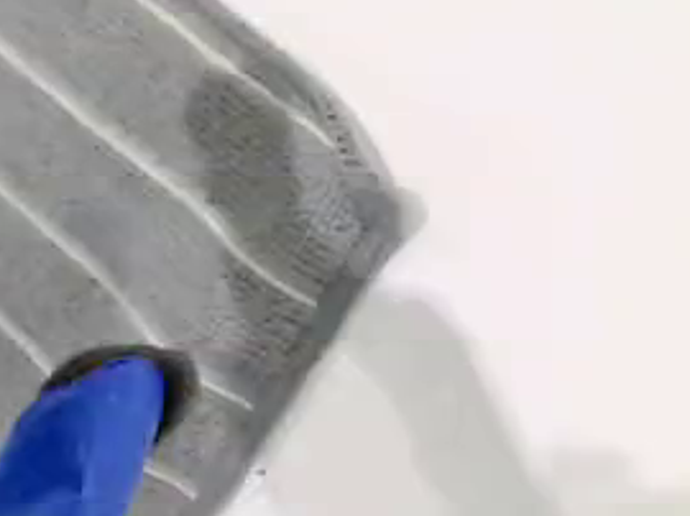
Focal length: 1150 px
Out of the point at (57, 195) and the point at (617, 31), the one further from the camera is the point at (57, 195).
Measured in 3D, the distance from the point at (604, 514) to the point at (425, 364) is 3.7 cm.
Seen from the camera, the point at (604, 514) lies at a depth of 18.9 cm.
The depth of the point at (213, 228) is 19.2 cm.
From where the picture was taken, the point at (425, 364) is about 19.1 cm away.
